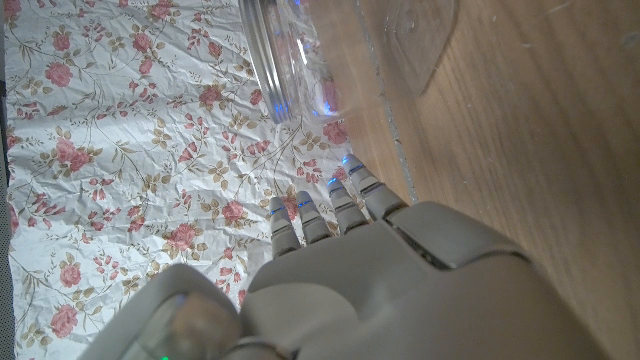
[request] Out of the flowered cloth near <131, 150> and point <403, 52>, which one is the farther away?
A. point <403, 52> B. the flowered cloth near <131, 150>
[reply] B
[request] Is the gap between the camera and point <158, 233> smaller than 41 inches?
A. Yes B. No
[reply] A
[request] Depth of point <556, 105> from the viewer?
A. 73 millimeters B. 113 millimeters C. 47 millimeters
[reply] B
